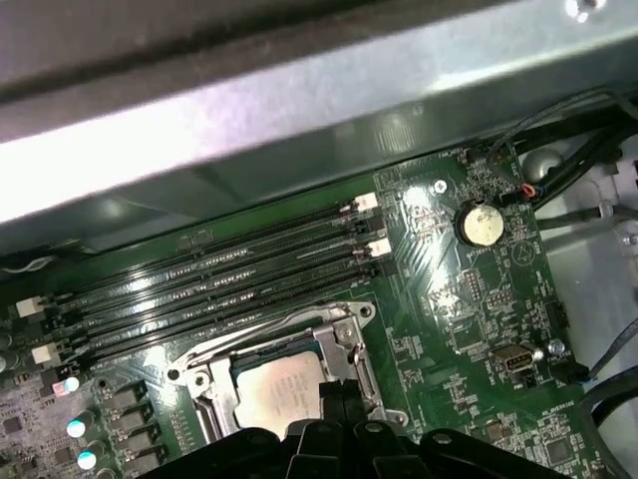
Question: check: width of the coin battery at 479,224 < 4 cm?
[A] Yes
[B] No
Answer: [A] Yes

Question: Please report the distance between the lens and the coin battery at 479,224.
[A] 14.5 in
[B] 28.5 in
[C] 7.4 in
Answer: [C] 7.4 in

